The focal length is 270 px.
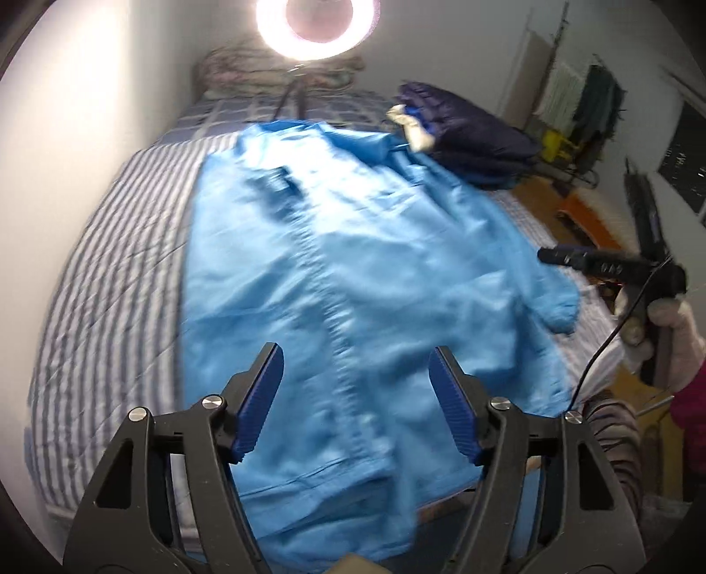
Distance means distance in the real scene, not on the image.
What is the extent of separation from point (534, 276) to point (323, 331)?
35.0cm

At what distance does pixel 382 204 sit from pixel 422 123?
0.878 feet

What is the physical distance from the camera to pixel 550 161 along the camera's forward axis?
1.79m

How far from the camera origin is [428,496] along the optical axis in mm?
177

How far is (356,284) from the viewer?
1.058 feet

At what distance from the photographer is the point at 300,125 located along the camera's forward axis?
22.81 inches

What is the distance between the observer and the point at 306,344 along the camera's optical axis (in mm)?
256

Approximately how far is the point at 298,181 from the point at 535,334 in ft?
1.46

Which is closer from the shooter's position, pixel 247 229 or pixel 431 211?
pixel 247 229

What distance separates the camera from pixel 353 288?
0.32 meters

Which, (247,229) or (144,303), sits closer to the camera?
(144,303)

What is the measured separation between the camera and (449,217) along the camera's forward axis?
444 millimetres

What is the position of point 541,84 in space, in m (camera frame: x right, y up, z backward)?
(1.445, 1.522, -1.307)

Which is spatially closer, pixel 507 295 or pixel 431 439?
pixel 431 439

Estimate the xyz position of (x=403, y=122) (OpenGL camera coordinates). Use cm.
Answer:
(12.5, 40.3, -60.2)

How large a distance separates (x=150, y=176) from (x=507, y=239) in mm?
688

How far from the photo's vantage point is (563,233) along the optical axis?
1.39 metres

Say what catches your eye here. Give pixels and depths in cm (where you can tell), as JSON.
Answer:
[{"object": "light blue coat", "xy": [353, 264], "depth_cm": 34.2}, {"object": "striped bed", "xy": [110, 274]}, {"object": "ring light", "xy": [318, 22]}]
